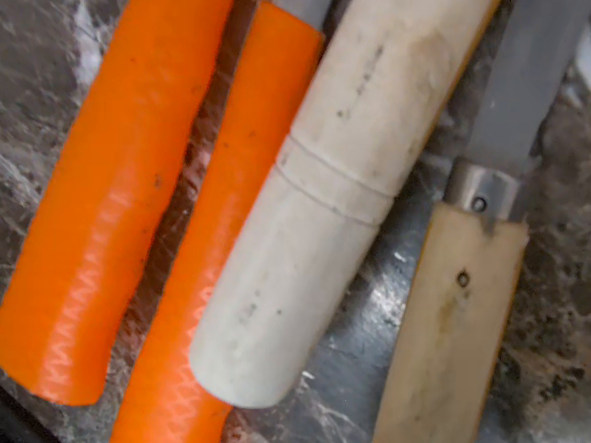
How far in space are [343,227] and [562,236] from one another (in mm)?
49

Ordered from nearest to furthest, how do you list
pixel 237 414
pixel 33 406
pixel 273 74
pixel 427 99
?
pixel 427 99 → pixel 273 74 → pixel 237 414 → pixel 33 406

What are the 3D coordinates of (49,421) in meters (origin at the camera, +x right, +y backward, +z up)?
(-0.080, -0.170, -0.064)

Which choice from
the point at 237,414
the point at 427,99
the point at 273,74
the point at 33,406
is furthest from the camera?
the point at 33,406

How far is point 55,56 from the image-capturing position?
0.143m

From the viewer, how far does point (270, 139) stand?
0.107 metres

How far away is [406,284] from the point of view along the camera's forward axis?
0.351 ft

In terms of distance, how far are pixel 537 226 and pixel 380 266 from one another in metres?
0.038

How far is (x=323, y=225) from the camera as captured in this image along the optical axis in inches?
3.34

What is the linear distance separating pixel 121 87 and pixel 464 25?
7.4 cm

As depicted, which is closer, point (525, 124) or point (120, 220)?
point (525, 124)

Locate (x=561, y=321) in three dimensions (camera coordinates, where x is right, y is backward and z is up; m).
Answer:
(0.061, -0.090, -0.021)

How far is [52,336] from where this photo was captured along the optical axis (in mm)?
125

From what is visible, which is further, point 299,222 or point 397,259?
point 397,259

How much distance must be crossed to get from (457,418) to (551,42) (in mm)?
74

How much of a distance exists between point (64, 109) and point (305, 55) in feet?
0.241

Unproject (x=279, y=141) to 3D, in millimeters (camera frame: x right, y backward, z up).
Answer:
(-2, -107, 16)

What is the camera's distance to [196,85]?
114mm

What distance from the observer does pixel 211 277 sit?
0.112m

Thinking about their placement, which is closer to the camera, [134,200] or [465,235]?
[465,235]

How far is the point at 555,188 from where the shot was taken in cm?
8.8

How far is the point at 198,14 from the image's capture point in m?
0.109

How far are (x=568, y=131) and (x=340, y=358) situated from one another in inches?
2.97
